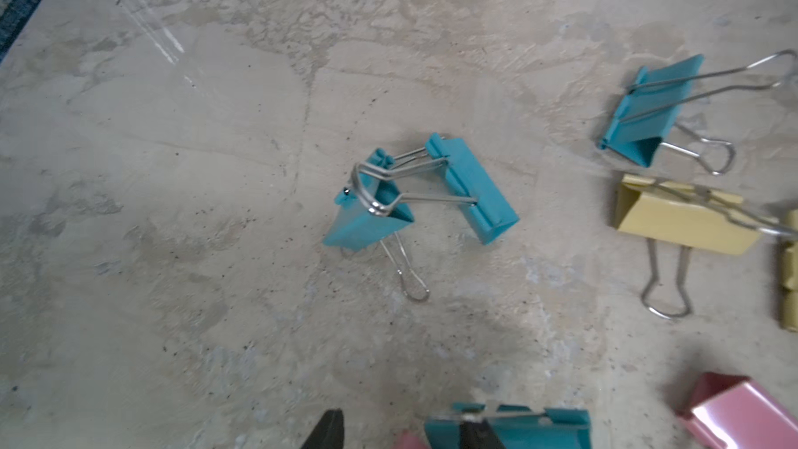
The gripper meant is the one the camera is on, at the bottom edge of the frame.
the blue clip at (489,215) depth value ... 122 mm
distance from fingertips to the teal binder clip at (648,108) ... 173 mm
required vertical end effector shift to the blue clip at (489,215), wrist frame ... 47 mm up
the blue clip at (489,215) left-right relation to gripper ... right
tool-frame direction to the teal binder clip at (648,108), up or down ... up
